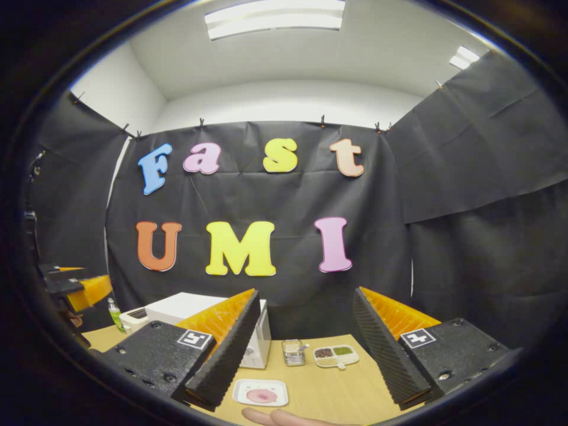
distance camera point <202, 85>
It's about 57.6 in away.
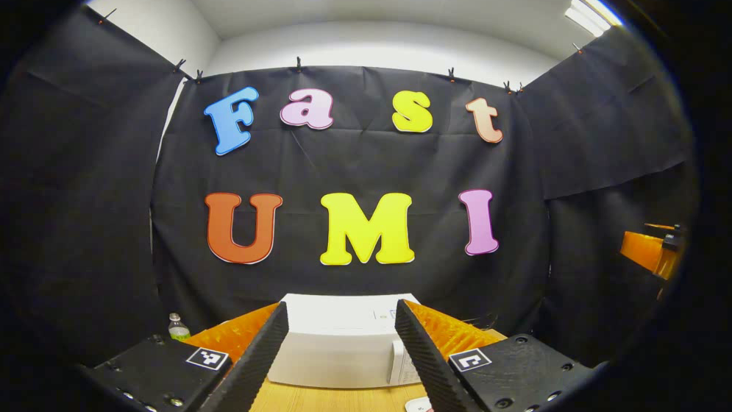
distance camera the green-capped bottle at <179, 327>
It's about 14.9 in away.
